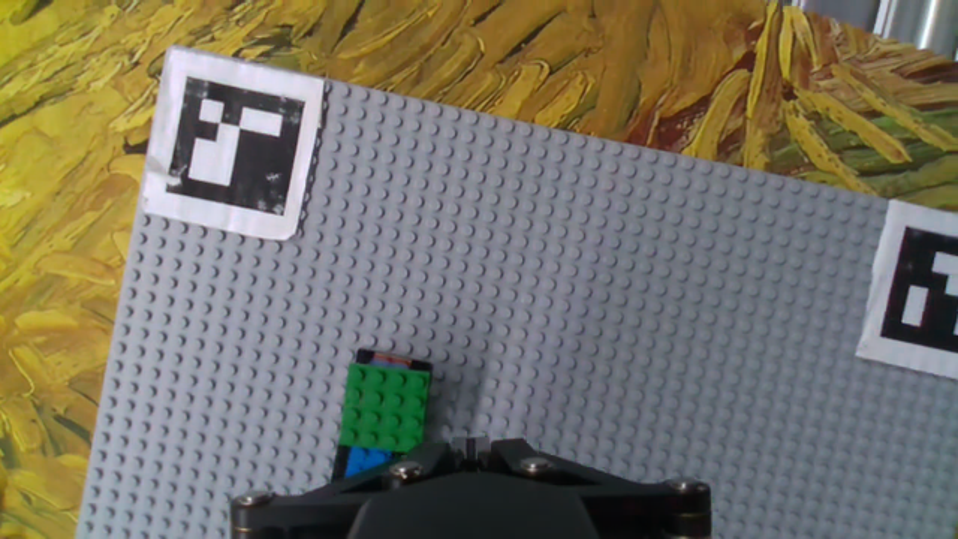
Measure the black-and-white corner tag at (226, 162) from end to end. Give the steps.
Physical size ≈ 7.1 cm
Edges: (212, 227), (248, 63)
Size in the image = √((248 − 212)² + (227 − 63)²) = 168 px
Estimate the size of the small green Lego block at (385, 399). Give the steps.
Physical size ≈ 3.2 cm
Edges: (379, 448), (389, 369)
Size in the image = √((389 − 379)² + (448 − 369)²) = 80 px
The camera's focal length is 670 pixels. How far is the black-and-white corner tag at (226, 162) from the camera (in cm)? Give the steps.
Distance from the camera = focal length × physical size ÷ size in the image = 670 × 7.1 ÷ 168 = 28.3 cm
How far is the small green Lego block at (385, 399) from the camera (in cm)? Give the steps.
Distance from the camera = focal length × physical size ÷ size in the image = 670 × 3.2 ÷ 80 = 26.8 cm
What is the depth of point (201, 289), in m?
0.290
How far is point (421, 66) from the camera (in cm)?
29.1
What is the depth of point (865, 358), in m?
0.299
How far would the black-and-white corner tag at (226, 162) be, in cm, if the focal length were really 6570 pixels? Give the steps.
Distance from the camera = focal length × physical size ÷ size in the image = 6570 × 7.1 ÷ 168 = 277.7 cm
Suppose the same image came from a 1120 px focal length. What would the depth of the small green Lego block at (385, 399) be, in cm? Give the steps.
Distance from the camera = focal length × physical size ÷ size in the image = 1120 × 3.2 ÷ 80 = 44.8 cm
